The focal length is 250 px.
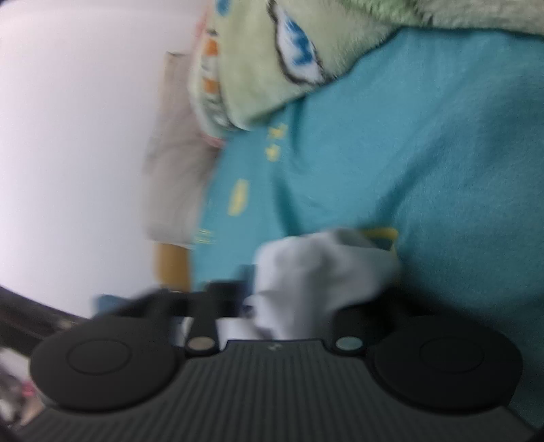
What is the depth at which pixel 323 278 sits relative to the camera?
0.261 ft

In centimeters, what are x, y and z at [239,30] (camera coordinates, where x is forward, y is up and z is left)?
(22.2, 19.6, 4.1)

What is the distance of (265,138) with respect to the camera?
364mm

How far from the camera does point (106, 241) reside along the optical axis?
0.969 metres

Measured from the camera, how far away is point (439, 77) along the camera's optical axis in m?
0.087

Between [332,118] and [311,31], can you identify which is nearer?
[311,31]

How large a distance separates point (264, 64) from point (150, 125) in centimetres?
85.2

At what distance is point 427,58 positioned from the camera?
0.304 feet

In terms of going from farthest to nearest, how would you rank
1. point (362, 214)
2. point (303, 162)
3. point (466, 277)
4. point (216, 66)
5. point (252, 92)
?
1. point (216, 66)
2. point (252, 92)
3. point (303, 162)
4. point (362, 214)
5. point (466, 277)

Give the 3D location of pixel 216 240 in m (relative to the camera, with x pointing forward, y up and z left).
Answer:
(0.577, -0.068, 0.140)

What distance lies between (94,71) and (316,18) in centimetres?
109.6

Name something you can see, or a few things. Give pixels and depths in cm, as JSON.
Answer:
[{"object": "teal sheet", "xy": [425, 163], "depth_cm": 9.7}, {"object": "white shirt", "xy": [316, 272], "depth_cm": 8.0}]

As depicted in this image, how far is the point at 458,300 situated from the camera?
7.2 centimetres

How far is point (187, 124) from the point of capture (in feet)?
2.339

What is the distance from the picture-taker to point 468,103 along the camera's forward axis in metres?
0.073

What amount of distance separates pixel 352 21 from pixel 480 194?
0.393 feet

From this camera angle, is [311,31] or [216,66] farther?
[216,66]

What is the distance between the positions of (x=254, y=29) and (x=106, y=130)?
0.943 metres
